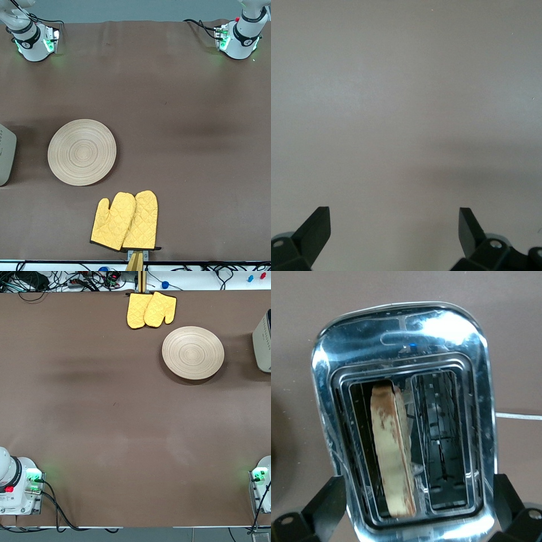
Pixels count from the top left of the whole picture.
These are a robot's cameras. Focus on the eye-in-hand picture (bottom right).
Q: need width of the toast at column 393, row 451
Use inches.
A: 1.0 in
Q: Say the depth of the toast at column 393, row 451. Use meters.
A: 0.194 m
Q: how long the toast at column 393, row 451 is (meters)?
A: 0.109 m
